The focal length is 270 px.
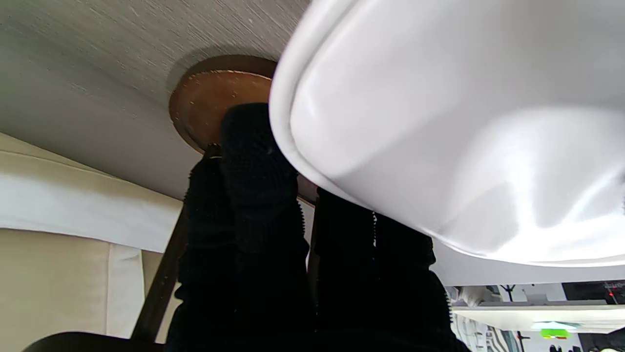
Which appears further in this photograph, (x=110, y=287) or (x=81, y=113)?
(x=110, y=287)

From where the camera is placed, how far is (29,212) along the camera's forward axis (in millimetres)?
265

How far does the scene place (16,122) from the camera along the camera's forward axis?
0.25 m

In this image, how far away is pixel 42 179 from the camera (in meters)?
0.28

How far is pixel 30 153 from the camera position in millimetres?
281

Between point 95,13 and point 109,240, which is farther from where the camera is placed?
point 109,240

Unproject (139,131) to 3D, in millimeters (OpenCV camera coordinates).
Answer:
(-166, -38, 245)

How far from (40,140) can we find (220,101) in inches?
9.46

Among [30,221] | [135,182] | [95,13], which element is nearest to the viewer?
[95,13]

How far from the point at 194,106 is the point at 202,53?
40 millimetres

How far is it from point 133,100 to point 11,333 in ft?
0.76

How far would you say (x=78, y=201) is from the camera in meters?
0.30

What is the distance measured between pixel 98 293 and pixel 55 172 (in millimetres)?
141

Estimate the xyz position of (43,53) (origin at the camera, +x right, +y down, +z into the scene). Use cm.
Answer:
(-18.5, -8.0, 17.5)

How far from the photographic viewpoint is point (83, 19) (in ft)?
0.50

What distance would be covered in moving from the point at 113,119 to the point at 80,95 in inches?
1.12

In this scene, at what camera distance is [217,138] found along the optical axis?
8.56 inches

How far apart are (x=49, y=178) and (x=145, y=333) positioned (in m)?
0.24

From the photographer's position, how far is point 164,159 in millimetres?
284

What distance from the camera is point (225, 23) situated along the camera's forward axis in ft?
0.47

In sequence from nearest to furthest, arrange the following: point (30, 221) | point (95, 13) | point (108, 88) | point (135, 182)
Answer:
point (95, 13) < point (108, 88) < point (30, 221) < point (135, 182)

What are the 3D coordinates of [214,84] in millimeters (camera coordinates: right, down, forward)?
(-66, -56, 169)
